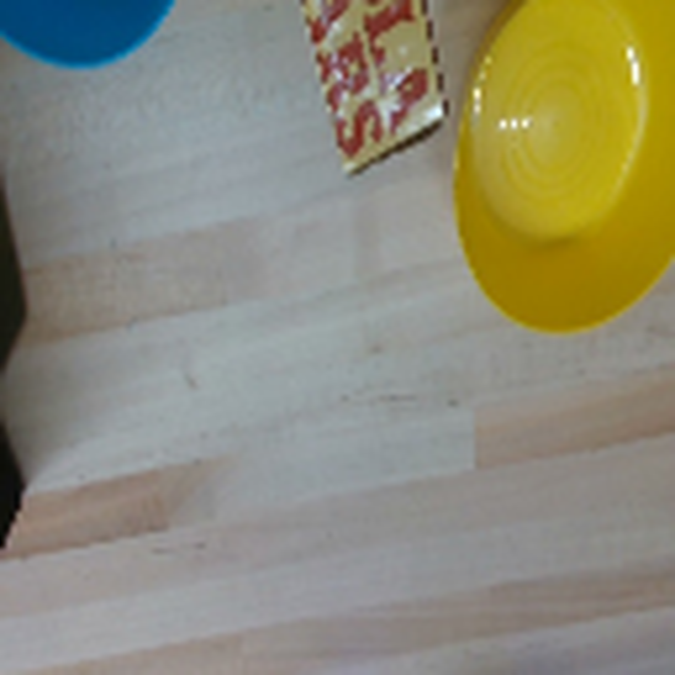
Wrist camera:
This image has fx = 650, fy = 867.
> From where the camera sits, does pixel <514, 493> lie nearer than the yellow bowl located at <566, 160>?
No
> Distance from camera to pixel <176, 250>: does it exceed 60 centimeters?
No
